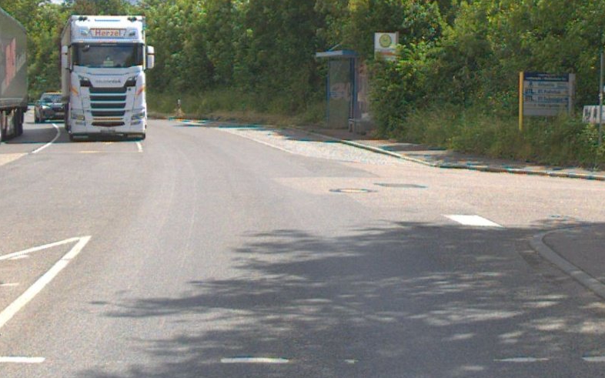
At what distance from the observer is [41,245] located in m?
12.5

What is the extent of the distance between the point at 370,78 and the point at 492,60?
6.64 m

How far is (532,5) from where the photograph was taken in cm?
3218

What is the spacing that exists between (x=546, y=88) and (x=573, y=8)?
236 centimetres

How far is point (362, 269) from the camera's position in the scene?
1091 cm

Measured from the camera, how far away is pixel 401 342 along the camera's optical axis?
7781 millimetres

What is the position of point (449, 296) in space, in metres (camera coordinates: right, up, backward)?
(1.09, -0.76, -9.30)

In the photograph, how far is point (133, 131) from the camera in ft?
133

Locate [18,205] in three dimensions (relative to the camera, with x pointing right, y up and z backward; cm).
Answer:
(-389, -22, -1717)

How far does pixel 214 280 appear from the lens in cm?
1037

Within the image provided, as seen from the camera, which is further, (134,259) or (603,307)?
(134,259)

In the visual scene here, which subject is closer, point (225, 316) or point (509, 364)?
point (509, 364)

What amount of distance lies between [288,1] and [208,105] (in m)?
14.7

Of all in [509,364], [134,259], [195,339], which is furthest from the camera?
[134,259]

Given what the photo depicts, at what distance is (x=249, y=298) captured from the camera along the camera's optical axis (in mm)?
9378

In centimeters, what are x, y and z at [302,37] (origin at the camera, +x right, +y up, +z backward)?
(3, 676, -5790)

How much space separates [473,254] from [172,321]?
417 centimetres

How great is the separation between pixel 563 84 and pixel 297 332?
25.4 meters

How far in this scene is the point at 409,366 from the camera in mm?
7050

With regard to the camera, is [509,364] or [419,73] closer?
[509,364]

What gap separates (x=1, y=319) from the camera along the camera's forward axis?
27.7ft

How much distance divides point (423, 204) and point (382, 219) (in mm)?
2301

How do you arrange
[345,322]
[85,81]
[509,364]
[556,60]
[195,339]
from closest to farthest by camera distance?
[509,364] → [195,339] → [345,322] → [556,60] → [85,81]
